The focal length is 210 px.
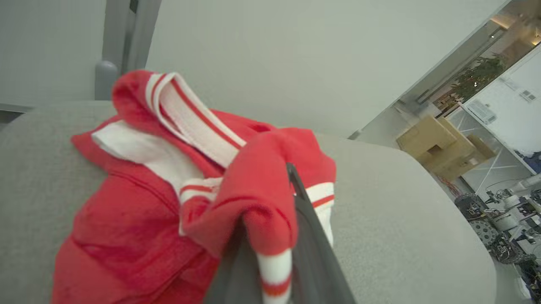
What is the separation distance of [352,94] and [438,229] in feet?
1.768

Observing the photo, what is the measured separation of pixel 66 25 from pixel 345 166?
0.598 meters

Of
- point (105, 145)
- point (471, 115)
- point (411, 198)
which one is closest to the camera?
point (105, 145)

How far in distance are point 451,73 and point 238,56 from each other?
14.390 feet

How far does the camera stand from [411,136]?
6.882 ft

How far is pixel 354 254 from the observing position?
27.6 cm

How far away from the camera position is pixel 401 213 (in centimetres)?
43.2

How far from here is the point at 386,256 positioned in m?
0.309

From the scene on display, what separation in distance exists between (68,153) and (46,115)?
7.3 centimetres

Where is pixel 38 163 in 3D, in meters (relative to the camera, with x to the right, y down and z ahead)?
(-0.208, 0.011, 0.177)

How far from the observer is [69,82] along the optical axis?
43.4cm

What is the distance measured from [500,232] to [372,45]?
2.223m

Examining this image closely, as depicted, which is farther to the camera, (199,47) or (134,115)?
(199,47)

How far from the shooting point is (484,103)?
2.552 metres

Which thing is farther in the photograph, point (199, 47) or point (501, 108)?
point (501, 108)

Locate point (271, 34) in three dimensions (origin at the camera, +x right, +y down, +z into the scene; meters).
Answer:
(0.004, -0.294, 0.516)

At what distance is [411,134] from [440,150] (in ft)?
1.148

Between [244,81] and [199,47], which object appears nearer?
[199,47]

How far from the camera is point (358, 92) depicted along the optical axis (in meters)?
0.822

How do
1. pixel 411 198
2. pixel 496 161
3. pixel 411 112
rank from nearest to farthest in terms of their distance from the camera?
pixel 411 198 → pixel 496 161 → pixel 411 112

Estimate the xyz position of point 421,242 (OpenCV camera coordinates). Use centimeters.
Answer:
(30.0, 17.9, 40.0)

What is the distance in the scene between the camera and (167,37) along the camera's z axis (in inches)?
17.43

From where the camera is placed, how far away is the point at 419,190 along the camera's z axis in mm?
591
